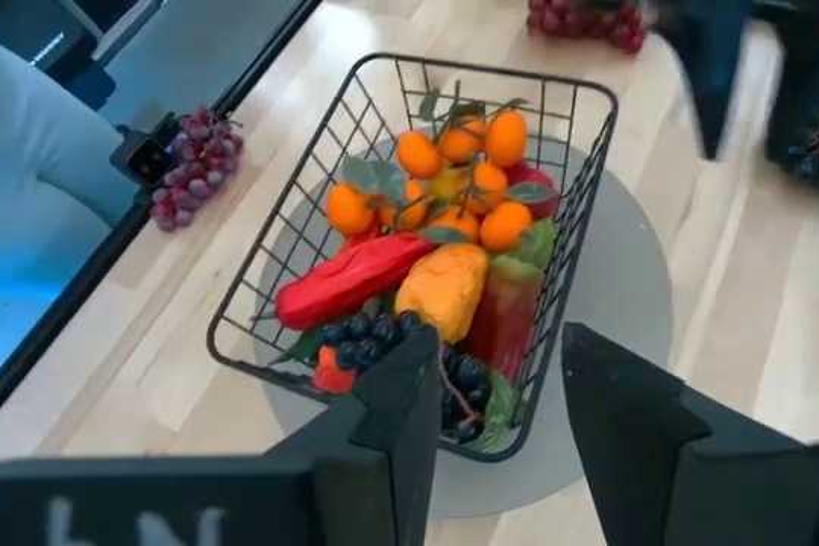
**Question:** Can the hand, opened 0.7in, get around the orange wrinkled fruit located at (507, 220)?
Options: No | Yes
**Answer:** No

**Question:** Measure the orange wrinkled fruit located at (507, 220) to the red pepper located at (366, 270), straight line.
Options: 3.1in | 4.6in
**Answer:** 4.6in

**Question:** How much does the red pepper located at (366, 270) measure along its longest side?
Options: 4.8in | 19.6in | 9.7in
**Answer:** 4.8in

